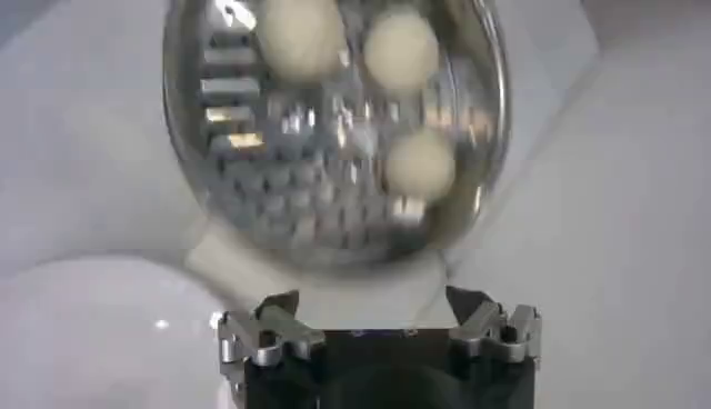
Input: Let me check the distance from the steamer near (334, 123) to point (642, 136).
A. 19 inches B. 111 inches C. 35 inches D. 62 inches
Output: A
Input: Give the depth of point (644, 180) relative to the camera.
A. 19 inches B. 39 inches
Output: A
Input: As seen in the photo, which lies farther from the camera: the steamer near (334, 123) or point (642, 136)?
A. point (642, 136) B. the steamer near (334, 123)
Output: A
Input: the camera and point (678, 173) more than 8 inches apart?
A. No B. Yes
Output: B
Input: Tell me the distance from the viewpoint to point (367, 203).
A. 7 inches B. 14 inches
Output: B
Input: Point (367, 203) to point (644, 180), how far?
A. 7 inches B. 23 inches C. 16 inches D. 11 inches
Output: C
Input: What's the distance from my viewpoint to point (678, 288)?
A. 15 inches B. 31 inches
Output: A
